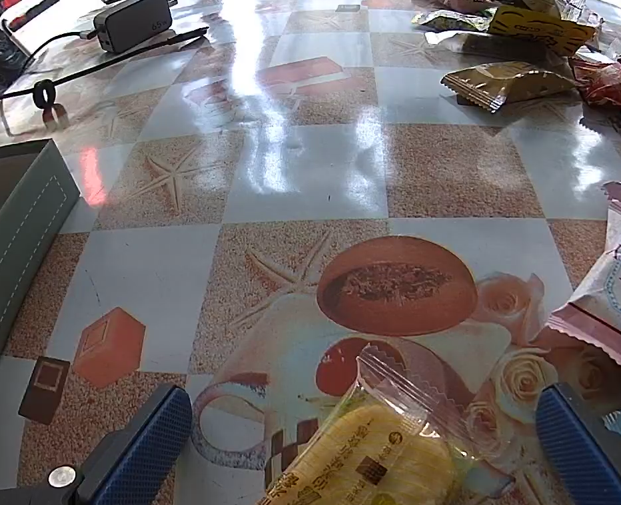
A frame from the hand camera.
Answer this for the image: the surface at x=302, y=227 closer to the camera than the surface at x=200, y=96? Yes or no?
Yes.

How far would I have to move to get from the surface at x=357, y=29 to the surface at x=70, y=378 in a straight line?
28.2 cm.

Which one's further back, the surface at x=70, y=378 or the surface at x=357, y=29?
The surface at x=357, y=29.

